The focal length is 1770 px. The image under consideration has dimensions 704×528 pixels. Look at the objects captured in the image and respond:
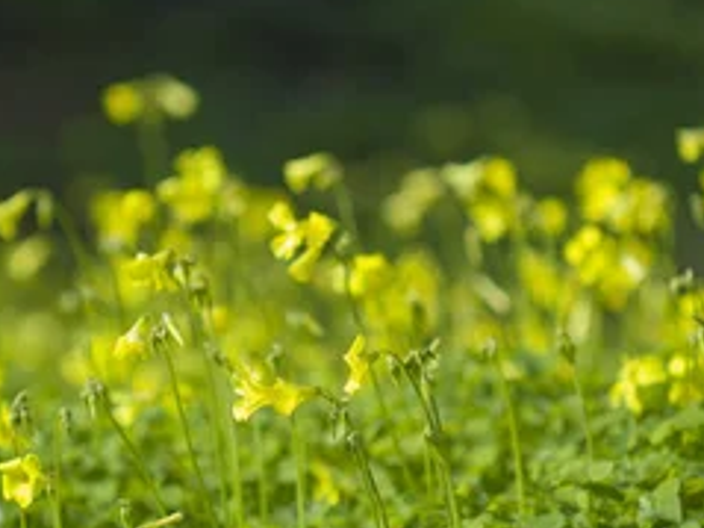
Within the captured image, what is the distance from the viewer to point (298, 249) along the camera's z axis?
11.0 feet

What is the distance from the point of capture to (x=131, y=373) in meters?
4.21

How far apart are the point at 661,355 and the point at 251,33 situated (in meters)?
7.93

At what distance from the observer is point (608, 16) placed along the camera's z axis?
11383 millimetres

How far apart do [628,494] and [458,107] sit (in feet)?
23.8

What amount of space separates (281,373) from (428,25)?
8.63m

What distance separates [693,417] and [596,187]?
34.2 inches

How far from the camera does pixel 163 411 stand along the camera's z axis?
400 cm

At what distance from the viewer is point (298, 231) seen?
315 centimetres

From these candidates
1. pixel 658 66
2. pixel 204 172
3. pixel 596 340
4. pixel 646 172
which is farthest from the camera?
pixel 658 66

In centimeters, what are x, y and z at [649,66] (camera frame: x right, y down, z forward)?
(177, -117, 1075)

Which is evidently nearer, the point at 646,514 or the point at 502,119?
the point at 646,514

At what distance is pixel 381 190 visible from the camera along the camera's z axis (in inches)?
336

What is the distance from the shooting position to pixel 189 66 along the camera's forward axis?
36.3 feet

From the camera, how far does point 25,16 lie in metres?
11.7

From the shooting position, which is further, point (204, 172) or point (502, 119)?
point (502, 119)

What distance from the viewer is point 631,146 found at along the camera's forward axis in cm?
952

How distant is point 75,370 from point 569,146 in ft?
17.4

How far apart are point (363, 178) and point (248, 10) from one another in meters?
3.24

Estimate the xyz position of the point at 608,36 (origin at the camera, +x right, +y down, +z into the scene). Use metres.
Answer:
(1.56, -1.38, 11.06)

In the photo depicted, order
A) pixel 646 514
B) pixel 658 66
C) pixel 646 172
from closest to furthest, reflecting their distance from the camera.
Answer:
pixel 646 514, pixel 646 172, pixel 658 66

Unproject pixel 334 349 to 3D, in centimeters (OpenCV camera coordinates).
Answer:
(-5, 24, 499)
